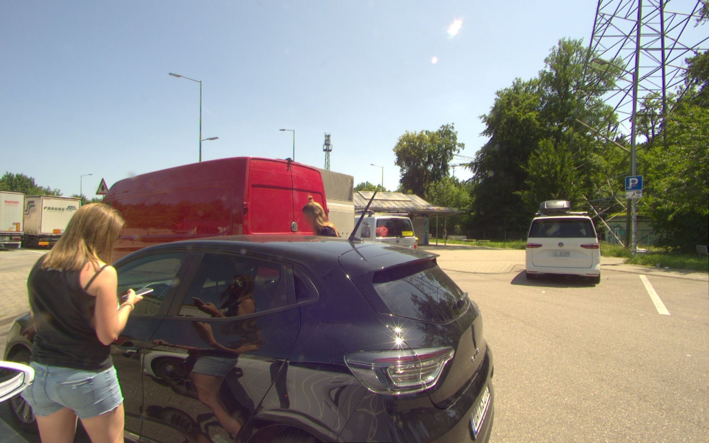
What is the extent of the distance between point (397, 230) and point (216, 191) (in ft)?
26.4

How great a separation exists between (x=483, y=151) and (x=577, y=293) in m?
47.3

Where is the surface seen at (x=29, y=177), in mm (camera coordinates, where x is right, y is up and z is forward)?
(-61146, 9113, 68117)

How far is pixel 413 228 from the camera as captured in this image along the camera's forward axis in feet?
39.0

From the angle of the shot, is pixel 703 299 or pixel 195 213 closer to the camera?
pixel 195 213

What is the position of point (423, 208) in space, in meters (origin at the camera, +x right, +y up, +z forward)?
(5.49, 1.50, 28.91)

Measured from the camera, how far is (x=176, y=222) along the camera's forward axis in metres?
5.80

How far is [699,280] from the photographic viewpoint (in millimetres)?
10645

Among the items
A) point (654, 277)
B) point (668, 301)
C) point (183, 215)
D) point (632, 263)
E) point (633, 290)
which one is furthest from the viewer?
point (632, 263)

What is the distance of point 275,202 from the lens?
5287 millimetres

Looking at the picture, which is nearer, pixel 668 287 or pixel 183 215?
pixel 183 215

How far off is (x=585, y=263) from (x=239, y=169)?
9211 millimetres

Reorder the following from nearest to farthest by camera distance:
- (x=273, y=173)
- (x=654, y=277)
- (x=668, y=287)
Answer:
(x=273, y=173)
(x=668, y=287)
(x=654, y=277)

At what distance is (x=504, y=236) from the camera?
172ft

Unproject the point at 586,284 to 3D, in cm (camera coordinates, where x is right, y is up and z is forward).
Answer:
(647, -151, 1014)

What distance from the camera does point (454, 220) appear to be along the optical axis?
48207mm

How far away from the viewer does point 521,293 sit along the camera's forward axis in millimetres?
8690

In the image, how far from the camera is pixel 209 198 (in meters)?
5.34

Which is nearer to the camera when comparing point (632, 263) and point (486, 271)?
point (486, 271)

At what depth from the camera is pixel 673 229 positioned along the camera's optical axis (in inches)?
1107

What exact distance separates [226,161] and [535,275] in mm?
9281

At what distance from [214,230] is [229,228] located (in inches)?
14.9

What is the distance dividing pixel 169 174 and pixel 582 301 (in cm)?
849
